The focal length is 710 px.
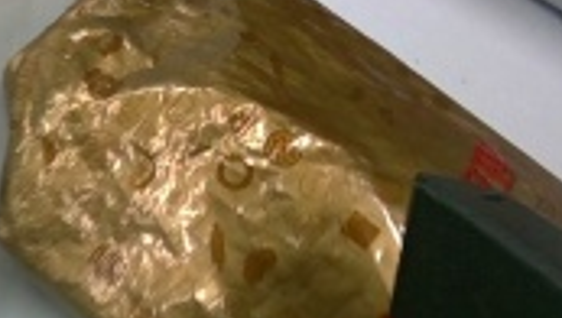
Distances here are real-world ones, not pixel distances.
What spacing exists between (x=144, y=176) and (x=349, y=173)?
0.03 m

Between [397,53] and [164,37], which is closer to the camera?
[164,37]

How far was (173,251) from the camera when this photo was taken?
11.1 centimetres

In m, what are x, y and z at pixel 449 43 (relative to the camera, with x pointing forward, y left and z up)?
(0.211, -0.044, 0.031)

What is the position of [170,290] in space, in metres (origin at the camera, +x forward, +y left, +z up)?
(0.110, 0.017, -0.021)

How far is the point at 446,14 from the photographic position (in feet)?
0.72

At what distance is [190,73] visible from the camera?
12.1cm

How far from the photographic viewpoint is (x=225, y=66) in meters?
0.12

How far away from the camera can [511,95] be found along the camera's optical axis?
209 mm

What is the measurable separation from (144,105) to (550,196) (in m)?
0.07

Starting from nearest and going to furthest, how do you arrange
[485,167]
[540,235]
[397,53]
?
[540,235]
[485,167]
[397,53]

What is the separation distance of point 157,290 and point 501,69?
0.14m

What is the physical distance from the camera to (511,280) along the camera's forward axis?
8.3 cm

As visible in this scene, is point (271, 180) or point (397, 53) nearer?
point (271, 180)

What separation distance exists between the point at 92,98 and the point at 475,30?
0.447 ft

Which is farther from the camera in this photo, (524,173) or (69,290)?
(524,173)

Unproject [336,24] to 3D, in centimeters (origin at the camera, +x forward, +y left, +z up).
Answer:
(15.2, -1.0, 2.7)

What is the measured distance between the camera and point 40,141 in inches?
4.40

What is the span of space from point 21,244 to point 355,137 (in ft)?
0.19

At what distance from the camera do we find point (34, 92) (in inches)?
4.50

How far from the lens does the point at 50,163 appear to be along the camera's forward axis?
111 mm

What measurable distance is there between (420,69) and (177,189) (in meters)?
0.10

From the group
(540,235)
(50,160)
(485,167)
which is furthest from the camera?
(485,167)
